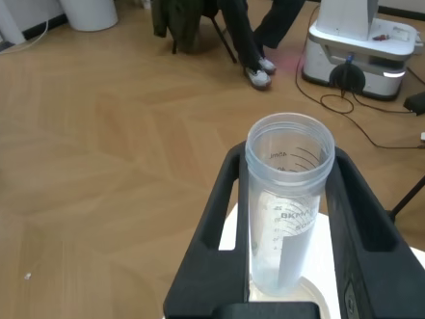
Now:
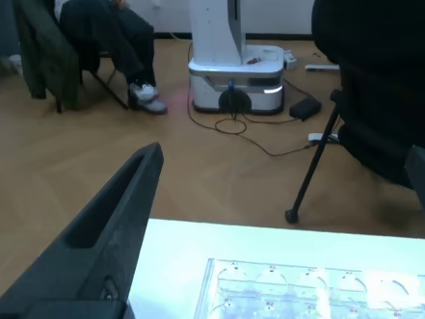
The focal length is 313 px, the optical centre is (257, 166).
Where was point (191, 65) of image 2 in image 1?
[312, 29]
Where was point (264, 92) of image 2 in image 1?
[383, 74]
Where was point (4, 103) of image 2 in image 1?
[128, 34]
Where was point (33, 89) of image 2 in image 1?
[156, 26]
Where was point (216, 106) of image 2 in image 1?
[326, 79]
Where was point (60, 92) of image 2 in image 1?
[180, 33]
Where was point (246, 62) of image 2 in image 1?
[372, 37]
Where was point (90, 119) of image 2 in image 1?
[200, 65]
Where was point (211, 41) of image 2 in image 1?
[342, 7]
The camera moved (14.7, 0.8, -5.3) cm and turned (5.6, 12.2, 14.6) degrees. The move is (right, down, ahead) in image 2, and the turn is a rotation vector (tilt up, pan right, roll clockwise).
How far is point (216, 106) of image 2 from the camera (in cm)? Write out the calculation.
Match in image 1: (326, 79)
Lens distortion: small
With the camera's turn undone = (326, 79) rotated by (-5.6, -12.2, -14.6) degrees = (239, 106)
Disparity in x = 239 - 216 = 23 px
Pixels from centre = 239 - 257 = -18 px
Depth = (focal length * move right - pixels from centre * move ahead) / disparity = (313 * 14.7 - (-18) * (-5.3)) / 23 = (4601.1 - 95.4) / 23 = 4505.7 / 23 = 195.9 cm
